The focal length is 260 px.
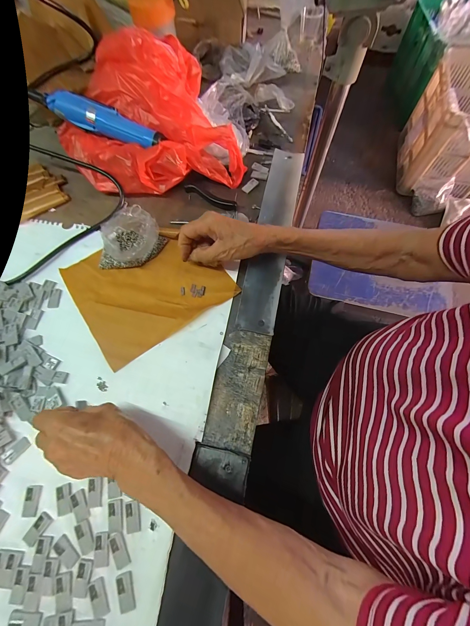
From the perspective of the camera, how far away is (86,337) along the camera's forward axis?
1.114ft

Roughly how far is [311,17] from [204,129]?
465mm

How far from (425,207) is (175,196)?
129.0 centimetres

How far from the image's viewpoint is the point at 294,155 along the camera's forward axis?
0.455 meters

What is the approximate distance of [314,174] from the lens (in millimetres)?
737

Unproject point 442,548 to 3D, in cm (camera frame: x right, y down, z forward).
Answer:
(13.4, 15.2, 16.6)

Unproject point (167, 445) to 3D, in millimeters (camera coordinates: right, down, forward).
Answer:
(-75, 148, 286)

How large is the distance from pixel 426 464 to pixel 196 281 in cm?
30.6

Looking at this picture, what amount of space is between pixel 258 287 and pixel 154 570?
322mm

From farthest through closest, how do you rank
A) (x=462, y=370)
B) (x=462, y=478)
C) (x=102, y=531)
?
(x=102, y=531) > (x=462, y=370) > (x=462, y=478)

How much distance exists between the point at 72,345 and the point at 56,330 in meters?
0.035

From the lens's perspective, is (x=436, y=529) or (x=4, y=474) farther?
(x=4, y=474)

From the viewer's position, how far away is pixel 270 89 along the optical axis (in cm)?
49.8

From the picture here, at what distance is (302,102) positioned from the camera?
0.523 metres

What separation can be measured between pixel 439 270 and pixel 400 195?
4.245 ft

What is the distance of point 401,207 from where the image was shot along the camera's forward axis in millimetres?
1266

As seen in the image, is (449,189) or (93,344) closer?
(93,344)

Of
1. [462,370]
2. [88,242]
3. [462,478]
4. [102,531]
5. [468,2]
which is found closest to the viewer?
[462,478]

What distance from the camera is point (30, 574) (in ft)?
0.817

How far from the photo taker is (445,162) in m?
1.107

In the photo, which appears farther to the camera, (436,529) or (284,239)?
(284,239)

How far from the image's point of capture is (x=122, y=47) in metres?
0.385

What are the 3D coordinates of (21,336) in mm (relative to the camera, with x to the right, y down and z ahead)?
(-280, 30, 337)
